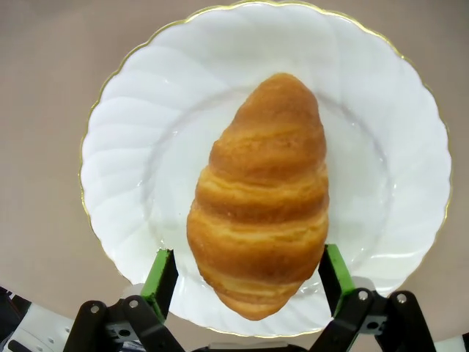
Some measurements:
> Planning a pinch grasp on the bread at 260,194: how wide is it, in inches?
About 2.4 inches.
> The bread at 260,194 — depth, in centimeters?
About 10.4 centimeters.
